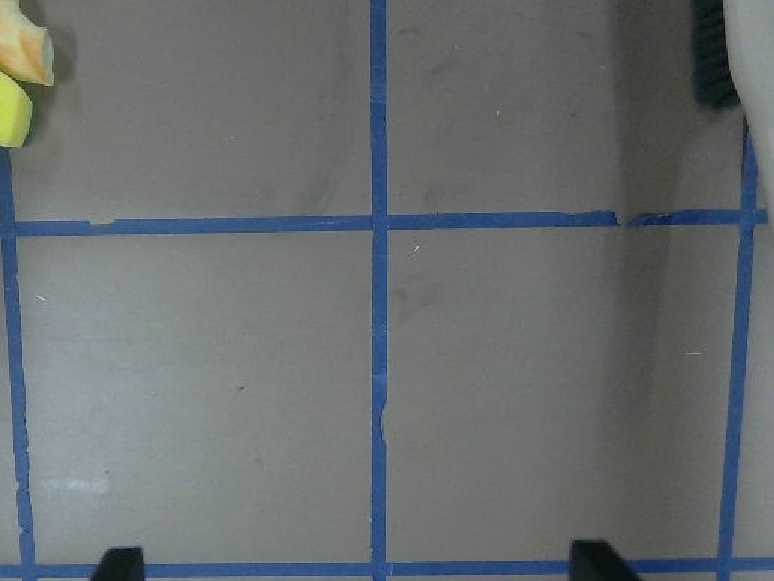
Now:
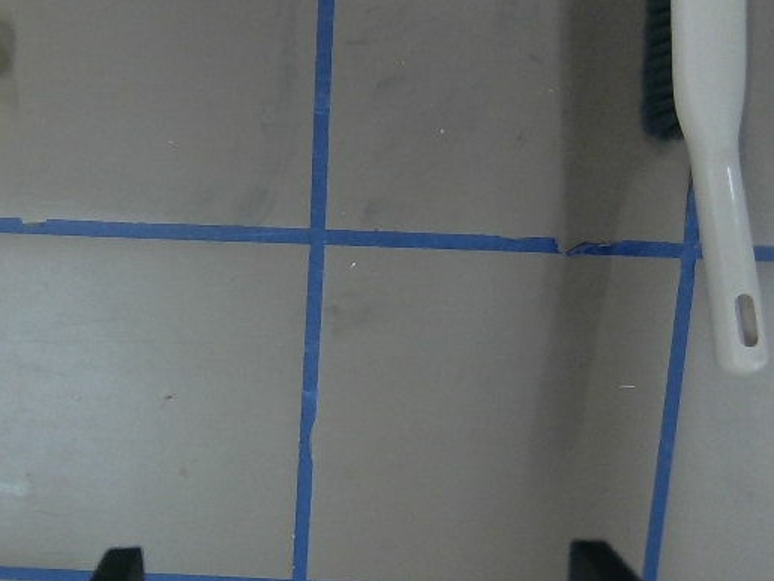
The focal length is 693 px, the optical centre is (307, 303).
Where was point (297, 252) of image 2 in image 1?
[361, 239]
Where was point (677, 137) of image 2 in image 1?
[730, 105]
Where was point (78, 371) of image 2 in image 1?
[151, 367]
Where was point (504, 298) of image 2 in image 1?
[567, 272]
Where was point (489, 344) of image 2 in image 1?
[554, 319]
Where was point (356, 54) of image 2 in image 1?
[410, 42]
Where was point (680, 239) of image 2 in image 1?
[737, 205]
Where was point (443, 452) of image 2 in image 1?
[513, 429]
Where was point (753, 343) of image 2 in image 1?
out of view
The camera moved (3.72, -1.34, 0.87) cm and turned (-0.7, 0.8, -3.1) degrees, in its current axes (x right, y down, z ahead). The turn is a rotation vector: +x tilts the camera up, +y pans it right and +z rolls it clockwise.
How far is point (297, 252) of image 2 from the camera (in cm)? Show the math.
Same point in image 1: (361, 239)
Lens distortion: small
Corrected for the turn = (361, 239) rotated by (0.7, -0.8, 3.1) degrees = (355, 233)
Shift in x = 355 - 297 = 58 px
Pixels from centre = 355 - 307 = 48 px
Depth = (focal length * move right - pixels from centre * move ahead) / shift = (693 * 3.72 - 48 * 0.87) / 58 = (2577.96 - 41.76) / 58 = 2536.2 / 58 = 43.7 cm
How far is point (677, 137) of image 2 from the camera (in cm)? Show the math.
Same point in image 1: (730, 105)
Lens distortion: small
Corrected for the turn = (730, 105) rotated by (0.7, -0.8, 3.1) degrees = (728, 120)
Shift in x = 728 - 677 = 51 px
Pixels from centre = 728 - 307 = 421 px
Depth = (focal length * move right - pixels from centre * move ahead) / shift = (693 * 3.72 - 421 * 0.87) / 51 = (2577.96 - 366.27) / 51 = 2211.69 / 51 = 43.4 cm
